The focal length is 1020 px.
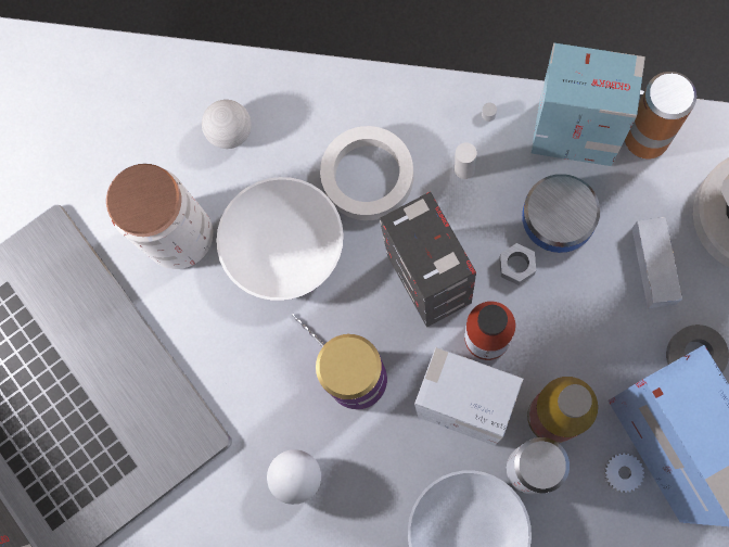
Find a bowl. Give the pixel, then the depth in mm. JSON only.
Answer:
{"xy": [280, 238], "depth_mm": 1173}

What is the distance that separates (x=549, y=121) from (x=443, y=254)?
0.20 meters

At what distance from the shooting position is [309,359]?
1144 mm

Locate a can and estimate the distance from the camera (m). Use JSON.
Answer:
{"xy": [538, 466], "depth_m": 0.969}

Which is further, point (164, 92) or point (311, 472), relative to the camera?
point (164, 92)

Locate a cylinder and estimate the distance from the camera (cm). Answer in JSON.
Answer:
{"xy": [464, 161], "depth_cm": 112.1}

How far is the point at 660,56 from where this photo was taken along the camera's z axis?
188.6 centimetres

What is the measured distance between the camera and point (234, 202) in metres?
1.15

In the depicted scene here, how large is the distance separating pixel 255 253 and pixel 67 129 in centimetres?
27.8

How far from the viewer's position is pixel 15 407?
1.14m

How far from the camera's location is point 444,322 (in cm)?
114.2

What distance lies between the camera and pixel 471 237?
1161 millimetres

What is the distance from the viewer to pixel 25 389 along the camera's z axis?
3.763 ft

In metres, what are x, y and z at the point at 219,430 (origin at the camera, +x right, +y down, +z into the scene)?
(-0.159, 0.172, 1.122)

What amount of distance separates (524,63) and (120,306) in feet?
3.39

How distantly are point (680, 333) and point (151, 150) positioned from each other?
645 mm

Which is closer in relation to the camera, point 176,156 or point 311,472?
point 311,472

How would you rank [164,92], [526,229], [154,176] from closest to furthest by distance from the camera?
[154,176], [526,229], [164,92]

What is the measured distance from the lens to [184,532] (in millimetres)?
1112

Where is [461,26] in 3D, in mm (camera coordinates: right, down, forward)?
(185, -470, 1928)
